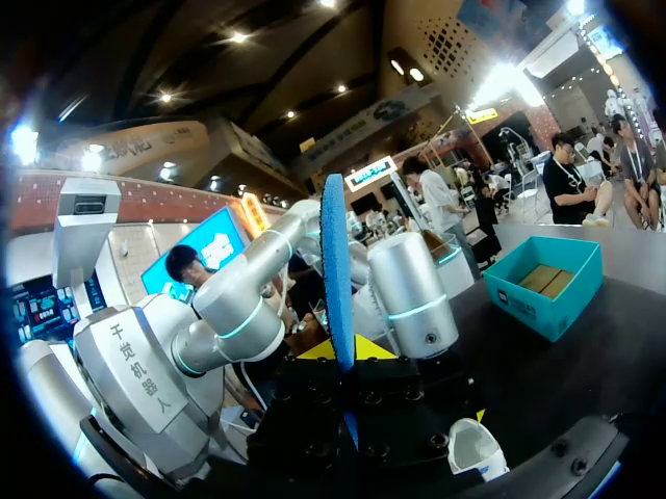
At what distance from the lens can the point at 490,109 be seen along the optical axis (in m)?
4.134

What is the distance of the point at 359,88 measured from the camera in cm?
489.5

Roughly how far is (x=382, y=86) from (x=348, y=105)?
1244 mm

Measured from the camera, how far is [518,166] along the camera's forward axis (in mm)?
4117

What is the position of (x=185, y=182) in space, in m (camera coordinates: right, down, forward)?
(-2.889, -1.307, 2.955)

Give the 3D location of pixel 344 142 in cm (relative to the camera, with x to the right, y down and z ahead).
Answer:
(-8.8, -330.9, 582.5)

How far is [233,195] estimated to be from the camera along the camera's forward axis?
4.678 meters

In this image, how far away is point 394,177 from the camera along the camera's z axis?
268.1 centimetres

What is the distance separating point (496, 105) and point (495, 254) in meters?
5.180

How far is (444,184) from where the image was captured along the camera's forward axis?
1.830 m

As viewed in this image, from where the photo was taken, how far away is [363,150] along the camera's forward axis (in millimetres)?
6108

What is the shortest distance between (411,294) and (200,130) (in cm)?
511.3

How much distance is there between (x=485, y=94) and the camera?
12.215 feet

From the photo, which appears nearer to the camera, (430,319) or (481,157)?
(430,319)

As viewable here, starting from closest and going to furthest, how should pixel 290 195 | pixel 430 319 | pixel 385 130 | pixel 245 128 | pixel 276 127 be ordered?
pixel 430 319, pixel 245 128, pixel 276 127, pixel 385 130, pixel 290 195

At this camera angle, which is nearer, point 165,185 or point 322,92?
point 165,185

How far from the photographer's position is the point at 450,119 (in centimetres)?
484.7

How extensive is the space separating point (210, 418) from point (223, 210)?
52.52 inches

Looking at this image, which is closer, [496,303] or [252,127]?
[496,303]

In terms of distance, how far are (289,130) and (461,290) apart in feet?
19.839

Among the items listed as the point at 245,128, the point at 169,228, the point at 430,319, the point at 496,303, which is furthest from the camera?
the point at 245,128

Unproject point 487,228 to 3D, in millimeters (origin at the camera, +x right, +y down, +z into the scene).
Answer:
(1547, -306, 2065)

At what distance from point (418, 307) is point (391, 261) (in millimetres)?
74
